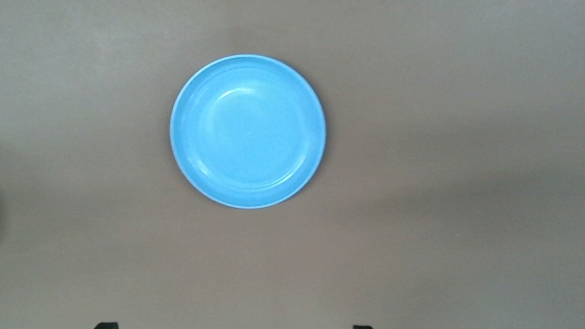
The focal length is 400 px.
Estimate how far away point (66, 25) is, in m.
0.500
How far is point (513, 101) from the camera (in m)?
0.497
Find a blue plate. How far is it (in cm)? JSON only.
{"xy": [247, 123], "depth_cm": 51.8}
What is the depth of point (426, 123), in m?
0.511
